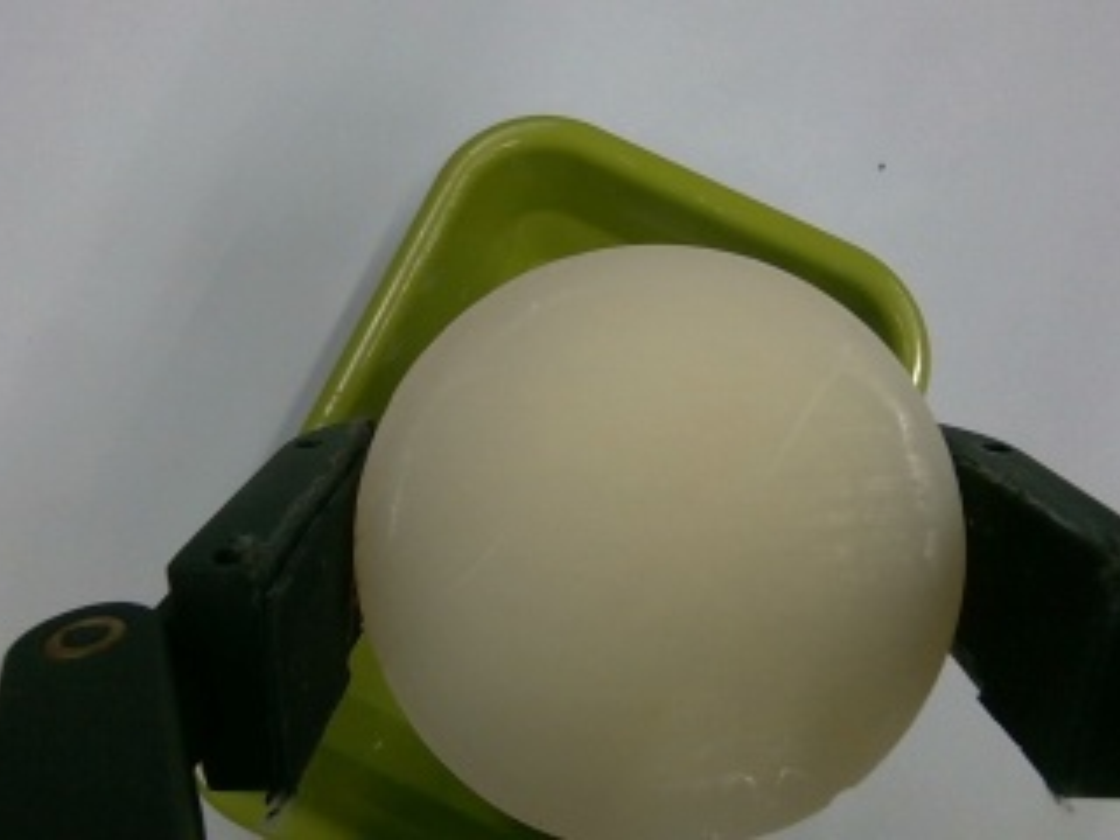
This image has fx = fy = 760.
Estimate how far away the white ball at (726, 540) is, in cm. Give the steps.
True span ≈ 6.4 cm
Edges: (358, 540), (960, 540)
Apparent span = 960 − 358 = 602 px
Distance = focal length × true span / apparent span = 760 × 6.4 / 602 = 8.1 cm
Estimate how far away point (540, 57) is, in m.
0.17
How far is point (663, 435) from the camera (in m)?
0.07
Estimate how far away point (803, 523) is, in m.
0.08
